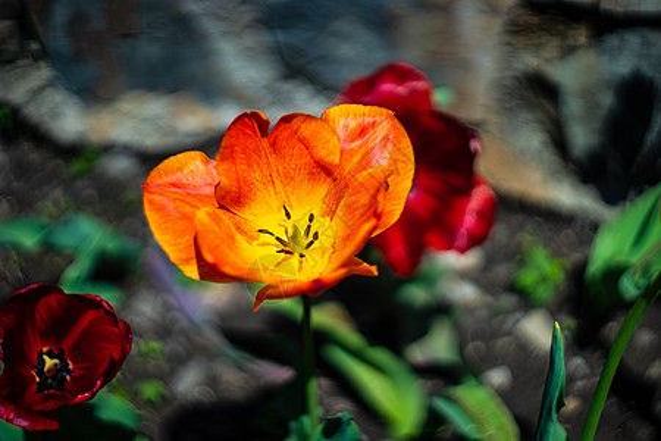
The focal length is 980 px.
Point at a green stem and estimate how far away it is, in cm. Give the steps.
Location: (309, 365)
Opposite edges: (304, 296), (313, 435)
Apparent size = √((313 - 304)² + (435 - 296)²) = 139 px
Physical size ≈ 5.3 cm
Depth = focal length × physical size / apparent size = 980 × 5.3 / 139 = 37.4 cm
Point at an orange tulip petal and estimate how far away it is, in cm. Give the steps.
Location: (375, 150)
Opposite edges: (350, 105), (403, 208)
Apparent size = √((403 - 350)² + (208 - 105)²) = 116 px
Physical size ≈ 3.8 cm
Depth = focal length × physical size / apparent size = 980 × 3.8 / 116 = 32.1 cm
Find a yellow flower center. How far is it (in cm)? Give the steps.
Location: (295, 246)
Opposite edges: (271, 268), (326, 221)
Apparent size = √((326 - 271)² + (268 - 221)²) = 72 px
Physical size ≈ 2.5 cm
Depth = focal length × physical size / apparent size = 980 × 2.5 / 72 = 34.0 cm
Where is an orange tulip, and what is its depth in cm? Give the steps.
Location: (282, 199)
Opposite edges: (156, 237), (412, 163)
Apparent size = √((412 - 156)² + (237 - 163)²) = 266 px
Physical size ≈ 8.8 cm
Depth = focal length × physical size / apparent size = 980 × 8.8 / 266 = 32.4 cm
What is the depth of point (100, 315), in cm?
34.2
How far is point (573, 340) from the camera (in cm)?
54.0
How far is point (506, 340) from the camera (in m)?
0.544
